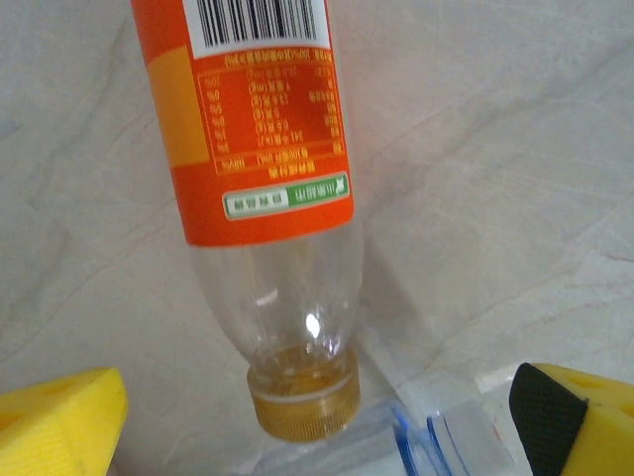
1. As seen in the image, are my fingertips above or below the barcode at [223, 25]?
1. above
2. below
2
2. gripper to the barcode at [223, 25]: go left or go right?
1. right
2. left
2
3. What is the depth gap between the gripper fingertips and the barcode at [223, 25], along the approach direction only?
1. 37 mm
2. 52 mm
1
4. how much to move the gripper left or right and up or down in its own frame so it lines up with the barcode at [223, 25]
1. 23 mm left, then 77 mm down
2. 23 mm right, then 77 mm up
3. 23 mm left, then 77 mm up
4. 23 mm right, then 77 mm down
3
